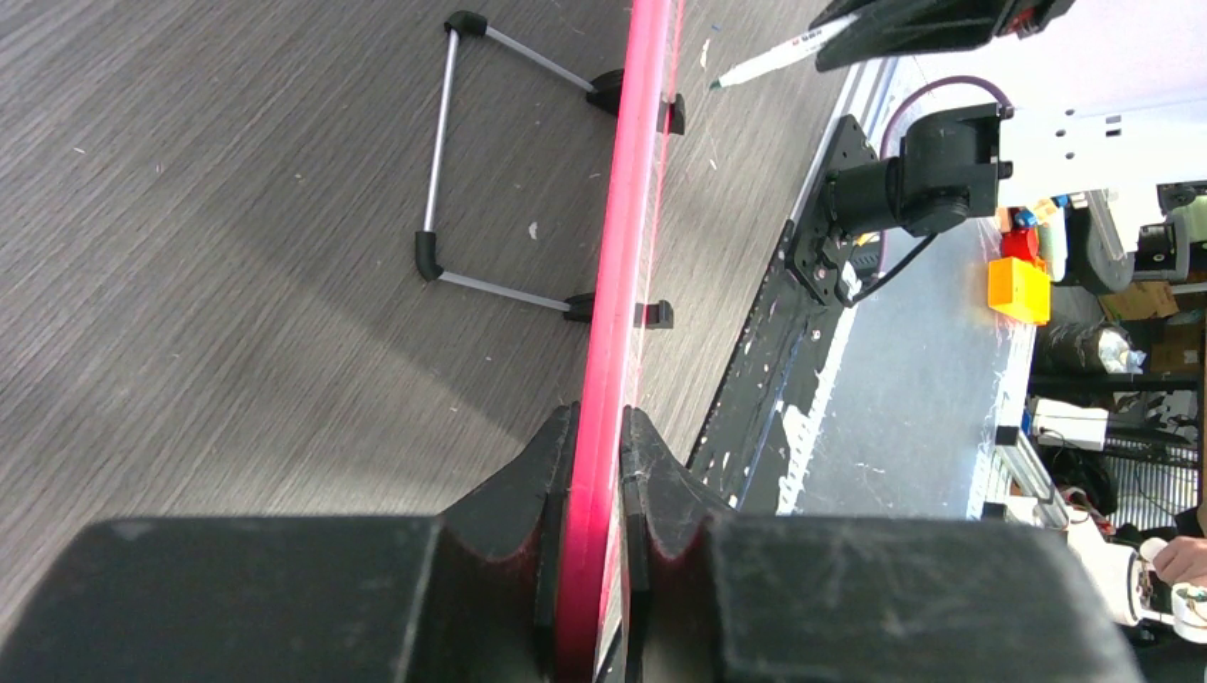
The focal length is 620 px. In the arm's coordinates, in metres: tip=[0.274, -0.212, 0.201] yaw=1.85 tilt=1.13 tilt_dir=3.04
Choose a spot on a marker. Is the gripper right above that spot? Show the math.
Marker: at (810, 41)
Spot straight below the gripper: (355, 420)
Gap right in the picture: about 0.167 m
Gap up in the picture: about 0.187 m
Picture right, in the arm's axes = (cos(yaw), sin(yaw)) = (cos(1.85), sin(1.85)) = (-0.276, 0.961)
Picture up, in the arm's axes = (-sin(yaw), cos(yaw)) = (-0.961, -0.276)
Move = gap right * picture right + gap up * picture up = 0.167 * (-0.276, 0.961) + 0.187 * (-0.961, -0.276) = (-0.226, 0.109) m
Goal = tip + move = (0.274, -0.212) + (-0.226, 0.109) = (0.048, -0.103) m
Distance to move = sqrt((-0.226)^2 + 0.109^2) = 0.251 m
Lined up (within 0.02 m)? 0.251 >= 0.02, so no
